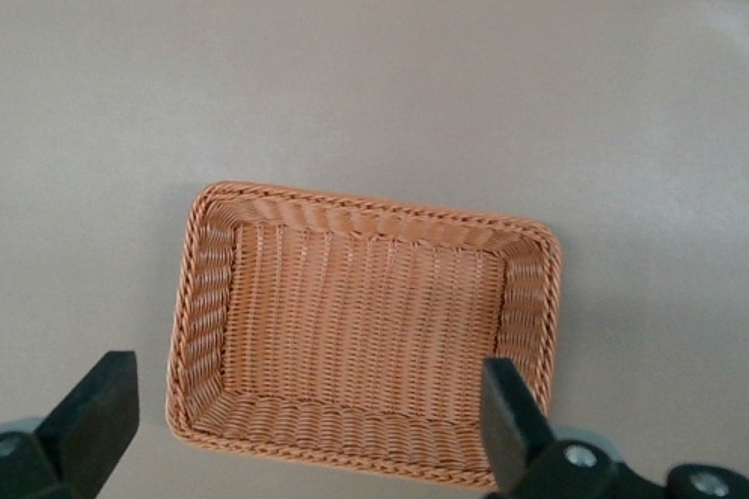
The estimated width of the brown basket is 24 centimeters.
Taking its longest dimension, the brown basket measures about 34 centimeters.
